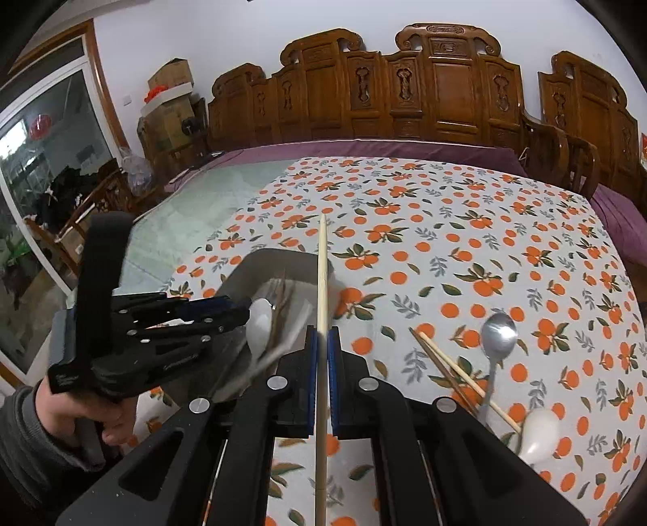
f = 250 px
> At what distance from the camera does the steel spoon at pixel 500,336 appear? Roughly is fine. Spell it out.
nineteen centimetres
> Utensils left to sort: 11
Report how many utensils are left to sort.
There are 11 utensils left to sort.
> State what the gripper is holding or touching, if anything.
The gripper is holding a pale chopstick upright between its jaws.
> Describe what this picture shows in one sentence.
A hand-held gripper reaches over a round table with a patterned cloth, where utensils and a grey container sit, with carved wooden seating behind it.
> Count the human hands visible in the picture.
There is one hand visible.
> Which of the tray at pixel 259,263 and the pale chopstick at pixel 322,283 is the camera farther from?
the tray
